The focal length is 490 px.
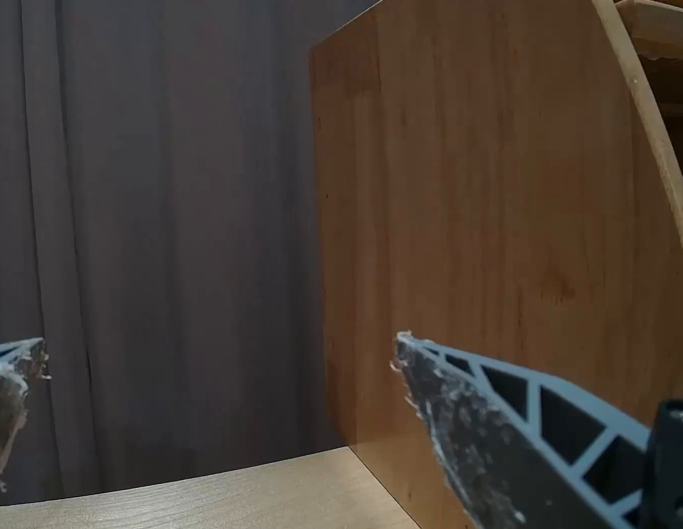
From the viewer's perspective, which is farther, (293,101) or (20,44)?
(293,101)

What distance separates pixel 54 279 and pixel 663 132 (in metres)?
0.915

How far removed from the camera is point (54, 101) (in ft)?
2.562

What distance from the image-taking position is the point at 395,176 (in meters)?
0.360

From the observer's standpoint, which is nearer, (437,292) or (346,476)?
(437,292)

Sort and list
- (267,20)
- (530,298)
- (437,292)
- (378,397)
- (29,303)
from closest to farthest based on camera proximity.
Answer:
(530,298), (437,292), (378,397), (29,303), (267,20)

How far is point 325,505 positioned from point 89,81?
32.21 inches

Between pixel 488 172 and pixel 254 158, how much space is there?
30.18 inches

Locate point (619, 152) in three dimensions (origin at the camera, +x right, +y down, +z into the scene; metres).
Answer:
(0.115, -0.044, 0.207)

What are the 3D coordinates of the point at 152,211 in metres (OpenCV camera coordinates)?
(-0.362, -0.098, 0.910)

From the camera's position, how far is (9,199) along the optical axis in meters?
0.772

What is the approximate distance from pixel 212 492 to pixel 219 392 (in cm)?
62.9

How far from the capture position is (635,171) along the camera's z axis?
201 mm

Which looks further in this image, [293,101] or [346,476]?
[293,101]

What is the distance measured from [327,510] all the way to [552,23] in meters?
0.364

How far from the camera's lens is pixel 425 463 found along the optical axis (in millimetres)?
364

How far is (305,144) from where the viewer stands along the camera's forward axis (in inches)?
40.81

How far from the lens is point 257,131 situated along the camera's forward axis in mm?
983

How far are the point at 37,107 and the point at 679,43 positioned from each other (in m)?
0.901

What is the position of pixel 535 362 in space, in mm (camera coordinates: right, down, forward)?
(99, 50, 267)

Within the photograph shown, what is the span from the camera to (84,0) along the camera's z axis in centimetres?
79.4

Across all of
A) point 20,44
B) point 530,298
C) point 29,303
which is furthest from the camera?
point 29,303

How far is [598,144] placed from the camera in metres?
0.216
